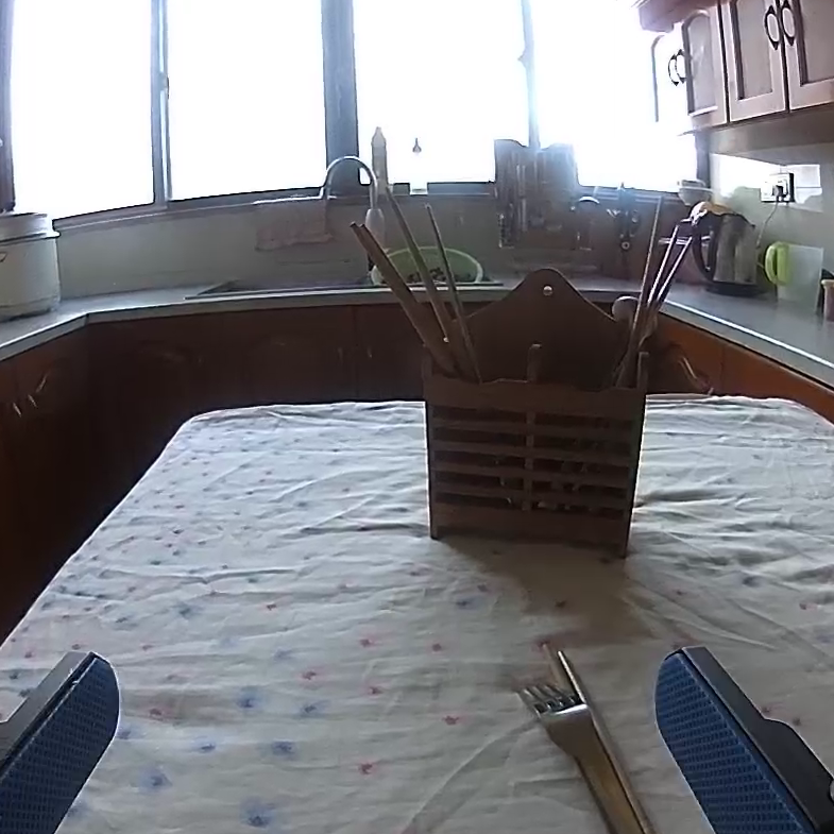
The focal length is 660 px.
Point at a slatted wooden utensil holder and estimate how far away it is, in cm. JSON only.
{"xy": [539, 455], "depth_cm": 42.3}
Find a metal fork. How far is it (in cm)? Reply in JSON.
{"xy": [562, 709], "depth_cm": 28.8}
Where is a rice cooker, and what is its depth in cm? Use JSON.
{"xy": [14, 258], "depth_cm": 153.5}
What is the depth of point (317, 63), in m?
2.00
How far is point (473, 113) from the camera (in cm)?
203.9
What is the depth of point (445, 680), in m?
0.32
